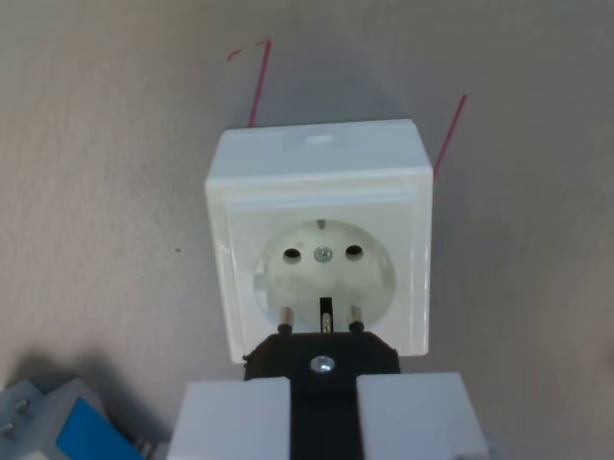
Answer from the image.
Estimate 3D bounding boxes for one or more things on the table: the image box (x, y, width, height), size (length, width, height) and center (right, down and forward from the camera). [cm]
- white power socket: [205, 120, 228, 243], [5.8, 5.7, 5.1], [0.5, 0.0, 17.9] cm

